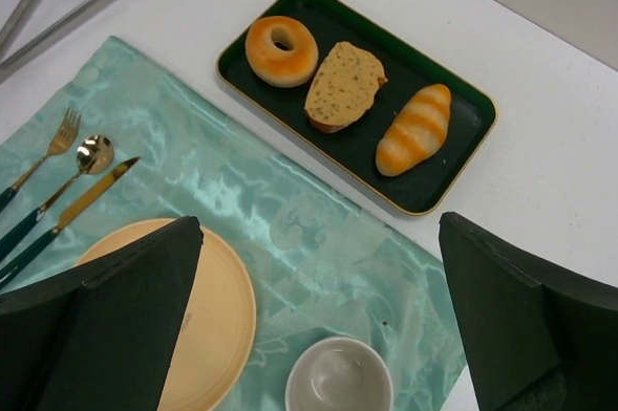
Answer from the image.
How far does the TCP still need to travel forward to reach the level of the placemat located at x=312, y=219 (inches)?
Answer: Approx. 6.6 inches
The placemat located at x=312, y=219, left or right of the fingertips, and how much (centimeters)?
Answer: 1.7 centimeters left
